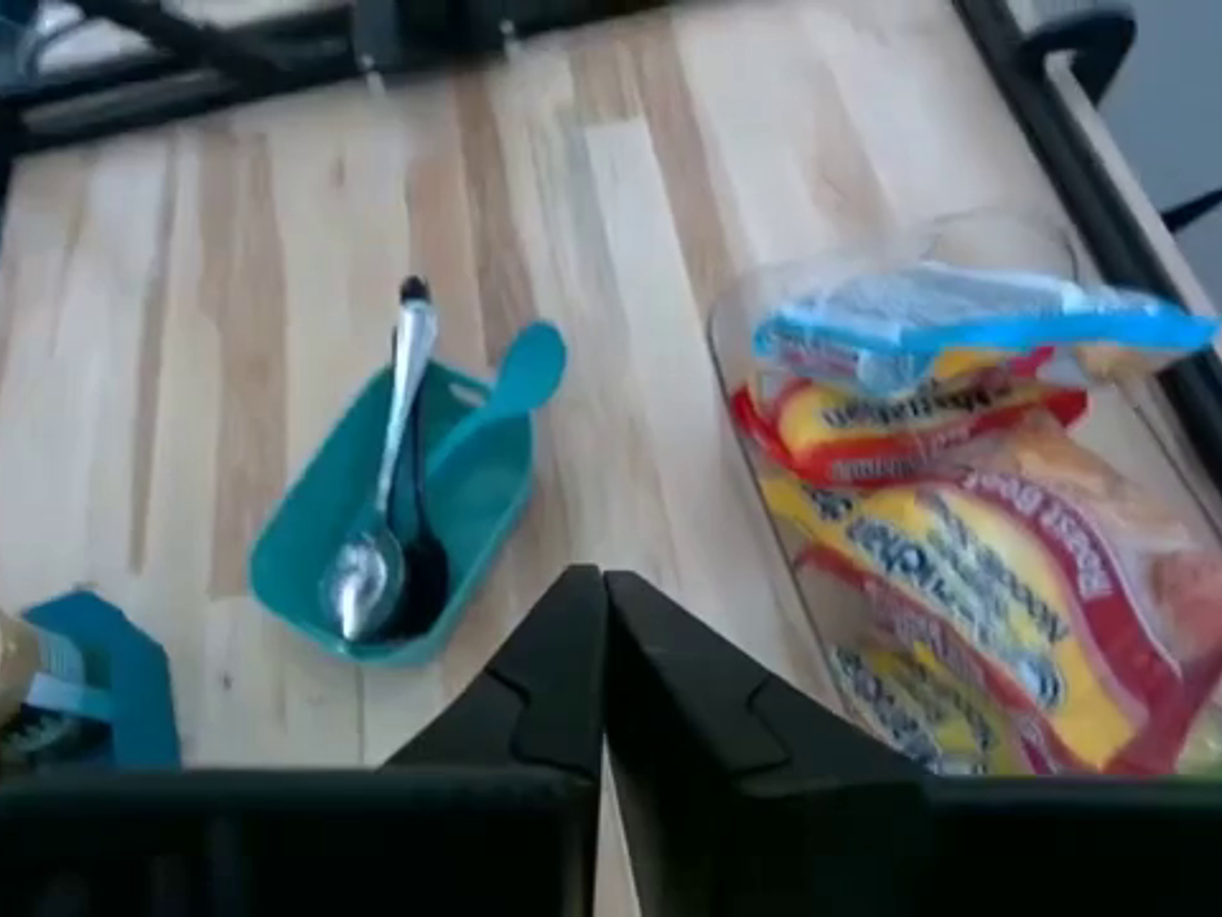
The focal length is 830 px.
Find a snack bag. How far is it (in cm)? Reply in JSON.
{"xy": [1032, 574], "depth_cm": 28.5}
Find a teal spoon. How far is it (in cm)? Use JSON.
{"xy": [535, 357], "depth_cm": 40.9}
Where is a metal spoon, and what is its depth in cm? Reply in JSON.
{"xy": [365, 574], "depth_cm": 43.5}
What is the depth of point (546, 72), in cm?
61.7
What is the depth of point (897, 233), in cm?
50.7
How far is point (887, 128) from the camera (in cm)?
54.3
